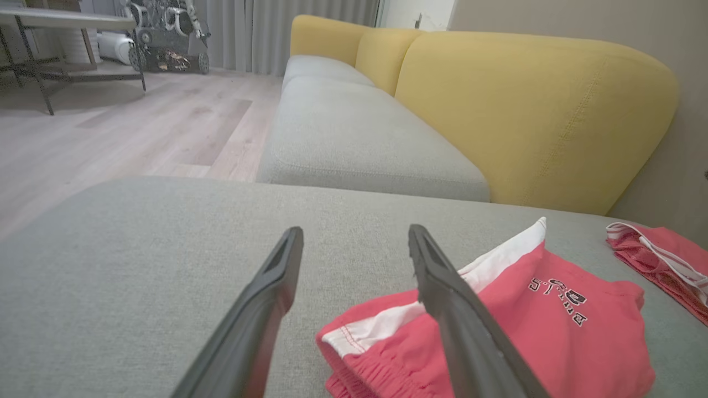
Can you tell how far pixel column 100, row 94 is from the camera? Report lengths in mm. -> I'd say 1694 millimetres.
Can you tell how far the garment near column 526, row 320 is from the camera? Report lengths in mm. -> I'd say 206 millimetres.
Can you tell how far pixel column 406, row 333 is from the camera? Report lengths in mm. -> I'd say 165 millimetres.
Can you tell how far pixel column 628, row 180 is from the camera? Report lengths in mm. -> I'd say 639 millimetres.
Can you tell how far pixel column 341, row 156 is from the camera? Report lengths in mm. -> I'd say 593 millimetres.
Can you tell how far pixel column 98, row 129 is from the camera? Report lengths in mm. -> I'd say 1260 millimetres.
